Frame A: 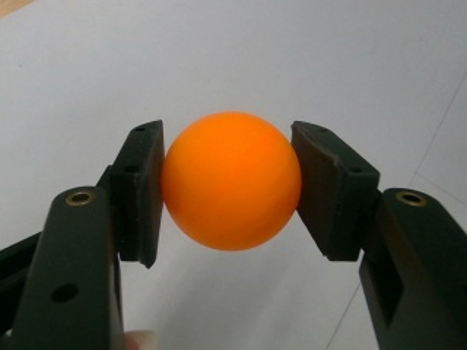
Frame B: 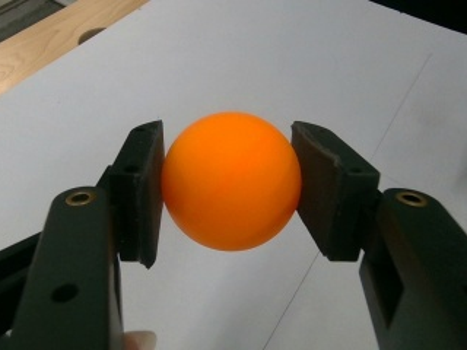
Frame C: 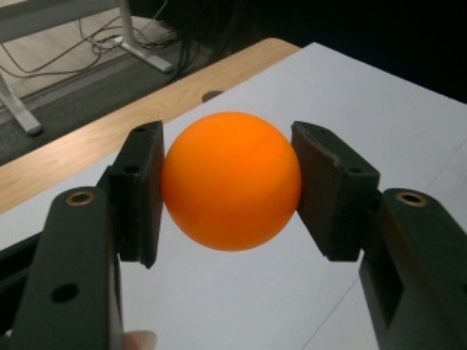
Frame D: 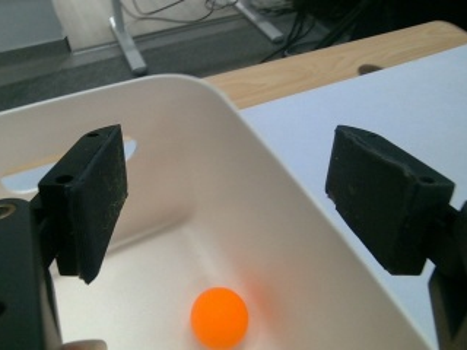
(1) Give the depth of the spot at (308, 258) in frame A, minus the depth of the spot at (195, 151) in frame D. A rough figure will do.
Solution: -2 inches
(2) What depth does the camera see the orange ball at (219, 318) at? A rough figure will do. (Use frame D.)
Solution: 9 inches
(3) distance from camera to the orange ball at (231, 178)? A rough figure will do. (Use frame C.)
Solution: 4 inches
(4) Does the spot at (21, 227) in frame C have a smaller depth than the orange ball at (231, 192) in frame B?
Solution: no
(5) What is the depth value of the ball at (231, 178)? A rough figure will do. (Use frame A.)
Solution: 3 inches
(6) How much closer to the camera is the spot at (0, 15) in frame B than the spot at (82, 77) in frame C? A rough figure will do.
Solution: 12 inches
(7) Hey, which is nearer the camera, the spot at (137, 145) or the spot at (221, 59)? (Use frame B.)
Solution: the spot at (137, 145)
